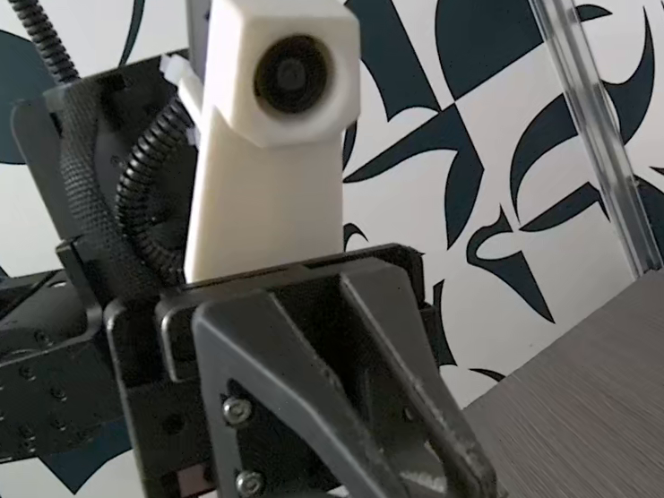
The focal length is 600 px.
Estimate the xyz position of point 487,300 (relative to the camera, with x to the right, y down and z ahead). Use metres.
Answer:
(0.204, 0.065, 0.760)

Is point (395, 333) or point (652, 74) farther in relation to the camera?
point (652, 74)

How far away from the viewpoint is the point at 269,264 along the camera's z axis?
0.630ft

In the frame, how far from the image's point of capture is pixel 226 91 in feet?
0.514

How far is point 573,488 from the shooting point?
503mm

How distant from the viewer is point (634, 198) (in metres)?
0.730

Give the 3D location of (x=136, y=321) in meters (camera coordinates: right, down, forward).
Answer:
(-0.054, 0.021, 0.183)

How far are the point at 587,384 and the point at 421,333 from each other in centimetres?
52.4

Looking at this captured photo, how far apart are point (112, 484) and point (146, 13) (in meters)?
0.483

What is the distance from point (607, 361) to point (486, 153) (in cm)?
27.3

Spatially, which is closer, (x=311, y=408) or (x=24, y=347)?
(x=311, y=408)

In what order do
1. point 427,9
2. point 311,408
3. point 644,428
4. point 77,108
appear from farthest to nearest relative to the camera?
point 427,9 > point 644,428 > point 77,108 > point 311,408

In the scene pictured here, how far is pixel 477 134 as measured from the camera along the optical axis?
0.718m

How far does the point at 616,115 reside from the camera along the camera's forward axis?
0.695 m

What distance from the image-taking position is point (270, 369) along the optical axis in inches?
5.83

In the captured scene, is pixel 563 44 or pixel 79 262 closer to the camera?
pixel 79 262

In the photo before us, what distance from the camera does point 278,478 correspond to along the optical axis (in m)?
0.169

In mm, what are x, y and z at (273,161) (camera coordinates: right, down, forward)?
(-15, -22, 175)

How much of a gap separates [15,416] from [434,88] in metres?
0.551

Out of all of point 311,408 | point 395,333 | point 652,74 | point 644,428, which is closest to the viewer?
point 311,408

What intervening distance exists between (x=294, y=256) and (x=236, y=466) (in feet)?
0.203

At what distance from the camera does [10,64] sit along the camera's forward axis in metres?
0.637

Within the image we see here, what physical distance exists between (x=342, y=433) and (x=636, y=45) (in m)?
0.615
